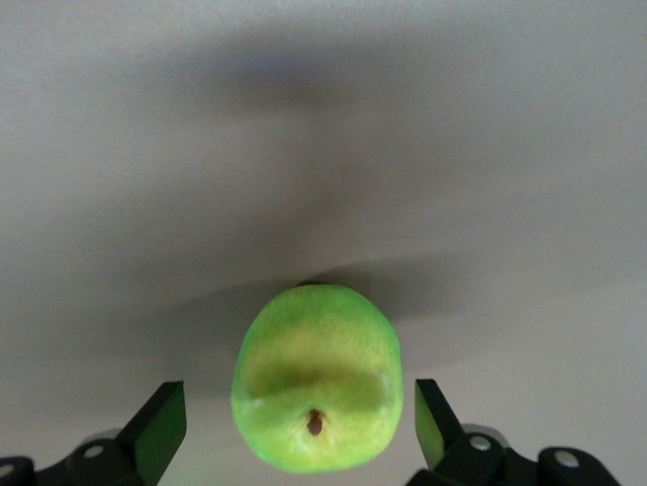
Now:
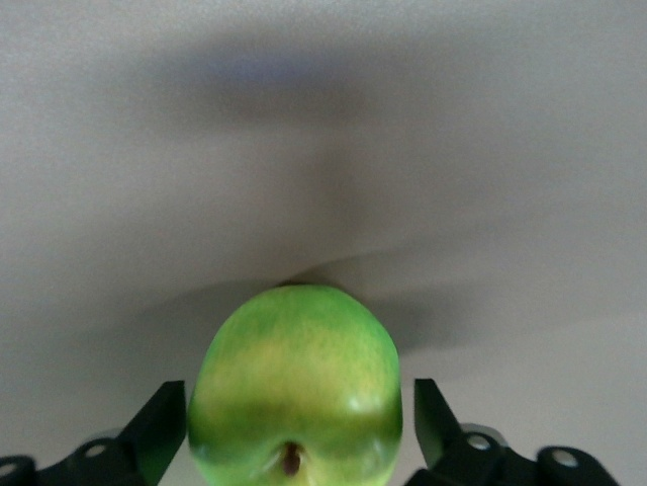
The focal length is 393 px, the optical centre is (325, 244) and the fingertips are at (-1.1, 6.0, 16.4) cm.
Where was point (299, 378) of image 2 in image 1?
[325, 358]
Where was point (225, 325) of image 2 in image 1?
[260, 317]
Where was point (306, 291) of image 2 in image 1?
[326, 289]
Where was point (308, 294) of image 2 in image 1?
[328, 292]
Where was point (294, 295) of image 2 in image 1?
[317, 293]
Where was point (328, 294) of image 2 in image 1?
[343, 292]
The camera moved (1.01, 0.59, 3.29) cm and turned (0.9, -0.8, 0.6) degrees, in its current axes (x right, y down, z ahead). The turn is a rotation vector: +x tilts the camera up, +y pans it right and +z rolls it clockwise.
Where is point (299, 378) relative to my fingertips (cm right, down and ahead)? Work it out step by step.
Match in image 1: (325, 358)
Lens distortion: small
Corrected for the turn = (325, 358) rotated by (-0.9, 0.8, -0.6) degrees = (332, 365)
Shift in x = 332 - 299 = 33 px
Pixels from centre = 332 - 325 = 7 px
Depth = (focal length * move right - pixels from centre * move ahead) / shift = (393 * 1.01 - 7 * 3.29) / 33 = (396.93 - 23.03) / 33 = 373.9 / 33 = 11.3 cm
Right of the camera = (x - centre x) * depth / focal length = (299 - 325) * 11.3 / 393 = -0.7 cm
Down from the camera = (y - centre y) * depth / focal length = (378 - 244) * 11.3 / 393 = 3.9 cm
From the fingertips = (right, down, depth) - fingertips = (-0.7, 3.9, 11.3) - (-1.1, 6.0, 16.4) = (0.4, -2.1, -5.1) cm
Between the fingers? no
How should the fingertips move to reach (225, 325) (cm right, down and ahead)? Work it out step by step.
Match in image 1: (260, 317)
Lens distortion: small
Corrected for the turn = (260, 317) rotated by (-0.9, 0.8, -0.6) degrees = (266, 324)
Shift in x = 266 - 225 = 41 px
Pixels from centre = 266 - 325 = -59 px
Depth = (focal length * move right - pixels from centre * move ahead) / shift = (393 * 1.01 - (-59) * 3.29) / 41 = (396.93 - (-194.11)) / 41 = 591.04 / 41 = 14.4 cm
Right of the camera = (x - centre x) * depth / focal length = (225 - 325) * 14.4 / 393 = -3.7 cm
Down from the camera = (y - centre y) * depth / focal length = (325 - 244) * 14.4 / 393 = 3.0 cm
From the fingertips = (right, down, depth) - fingertips = (-3.7, 3.0, 14.4) - (-1.1, 6.0, 16.4) = (-2.6, -3.0, -2.0) cm
Between the fingers? no
